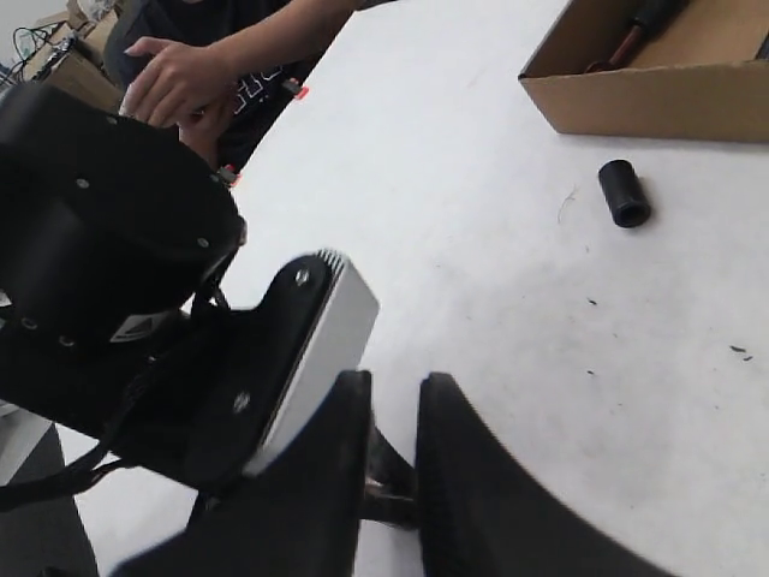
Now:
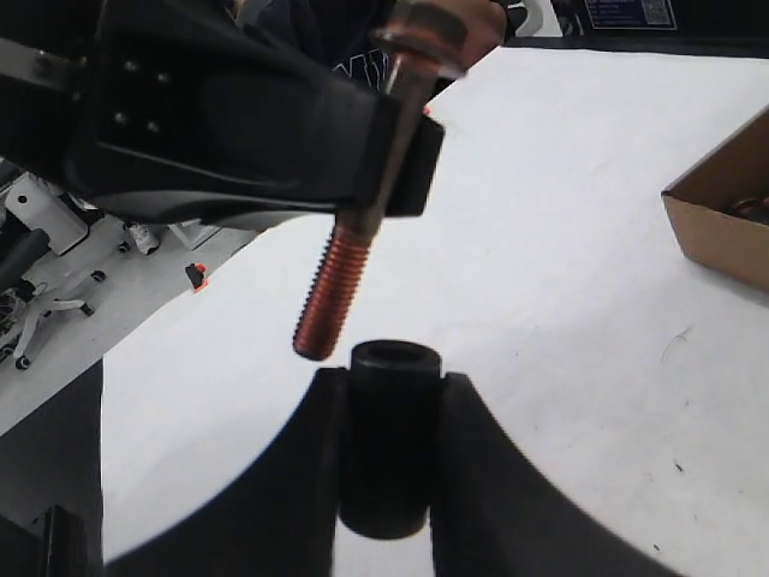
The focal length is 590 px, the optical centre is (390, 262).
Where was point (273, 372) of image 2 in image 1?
hidden
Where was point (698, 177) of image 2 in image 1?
[546, 55]
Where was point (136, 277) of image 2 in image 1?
hidden
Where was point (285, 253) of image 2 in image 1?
hidden
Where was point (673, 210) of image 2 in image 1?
[533, 90]
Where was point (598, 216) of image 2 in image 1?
[478, 126]
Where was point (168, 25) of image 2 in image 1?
moved
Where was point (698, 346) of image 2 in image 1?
[586, 201]
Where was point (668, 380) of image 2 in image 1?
[568, 237]
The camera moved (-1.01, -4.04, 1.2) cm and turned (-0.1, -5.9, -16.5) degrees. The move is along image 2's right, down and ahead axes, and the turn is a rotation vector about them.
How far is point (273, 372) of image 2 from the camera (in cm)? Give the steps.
Same point in image 1: hidden, so can't triangulate
Depth ≈ 47.9 cm
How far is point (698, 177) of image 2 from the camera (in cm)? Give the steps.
Same point in image 1: (546, 55)
Lens distortion: small
With the camera's turn undone = (546, 55) rotated by (0.1, 5.9, 16.5) degrees = (668, 110)
Shift in y = 110 − 177 = -67 px
Pixels from centre = 110 − 262 = -152 px
Depth = (focal length × move down − pixels from centre × move ahead) / shift = (590 × (-4.04) − (-152) × 1.2) / (-67) = (-2383.6 − (-182.4)) / (-67) = -2201.2 / (-67) = 32.9 cm
